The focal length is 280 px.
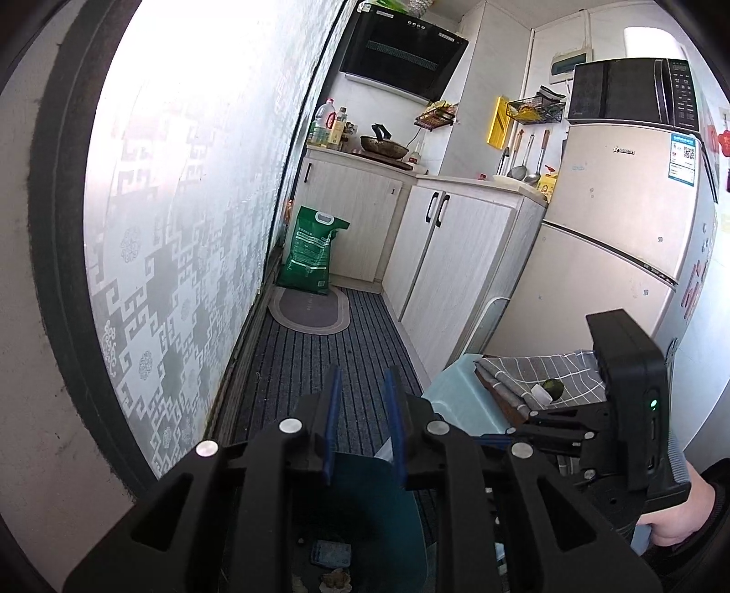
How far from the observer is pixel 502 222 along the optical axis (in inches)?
26.01

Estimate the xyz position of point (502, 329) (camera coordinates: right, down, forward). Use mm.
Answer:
(380, 74, 698)

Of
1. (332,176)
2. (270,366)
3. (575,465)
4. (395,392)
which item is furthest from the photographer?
(332,176)

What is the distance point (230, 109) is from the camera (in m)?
0.251

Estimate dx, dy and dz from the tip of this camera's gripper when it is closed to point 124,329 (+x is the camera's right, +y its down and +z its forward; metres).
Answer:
(-0.184, -0.014, 0.028)

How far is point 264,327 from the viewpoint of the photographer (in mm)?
1035

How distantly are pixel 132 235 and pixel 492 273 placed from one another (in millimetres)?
752

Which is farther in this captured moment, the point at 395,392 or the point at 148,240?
the point at 148,240

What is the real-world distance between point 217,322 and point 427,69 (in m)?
1.948

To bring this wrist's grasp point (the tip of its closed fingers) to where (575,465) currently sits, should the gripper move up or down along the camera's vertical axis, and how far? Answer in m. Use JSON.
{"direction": "down", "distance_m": 0.109}

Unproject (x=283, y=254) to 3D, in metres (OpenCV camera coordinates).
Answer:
(-0.437, -0.263, 1.488)

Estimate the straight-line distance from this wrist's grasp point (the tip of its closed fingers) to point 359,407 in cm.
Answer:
73.2

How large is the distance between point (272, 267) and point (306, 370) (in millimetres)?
606

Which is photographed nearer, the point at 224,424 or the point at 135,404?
the point at 135,404

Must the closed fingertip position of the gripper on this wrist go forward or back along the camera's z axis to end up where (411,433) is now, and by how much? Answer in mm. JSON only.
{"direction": "back", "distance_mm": 51}

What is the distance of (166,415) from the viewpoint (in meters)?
0.251

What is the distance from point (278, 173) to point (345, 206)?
63.8 cm

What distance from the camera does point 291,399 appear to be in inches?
29.71

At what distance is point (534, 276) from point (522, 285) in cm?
4.7

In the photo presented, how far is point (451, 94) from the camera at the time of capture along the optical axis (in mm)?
1313

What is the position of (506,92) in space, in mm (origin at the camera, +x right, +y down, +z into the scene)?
(857, -1257, 1157)

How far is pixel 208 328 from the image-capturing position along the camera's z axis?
0.407 m

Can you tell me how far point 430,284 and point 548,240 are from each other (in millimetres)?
503

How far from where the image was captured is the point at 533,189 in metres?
0.644

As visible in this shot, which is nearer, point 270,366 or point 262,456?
point 262,456

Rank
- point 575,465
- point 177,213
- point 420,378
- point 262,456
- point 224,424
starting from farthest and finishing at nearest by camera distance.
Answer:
point 420,378 > point 224,424 > point 177,213 > point 575,465 > point 262,456

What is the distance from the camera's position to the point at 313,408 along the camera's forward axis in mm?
91
